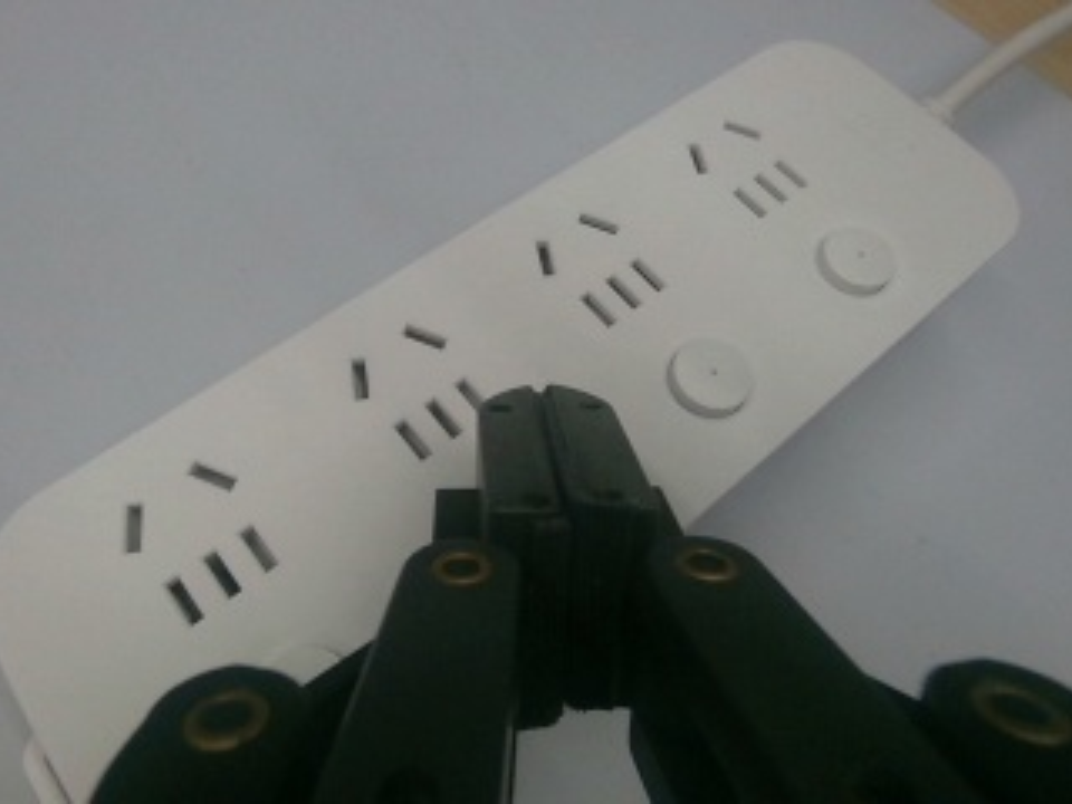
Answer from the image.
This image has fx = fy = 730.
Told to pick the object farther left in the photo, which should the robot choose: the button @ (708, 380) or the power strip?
the power strip
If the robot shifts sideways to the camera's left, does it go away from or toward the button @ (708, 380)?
away from
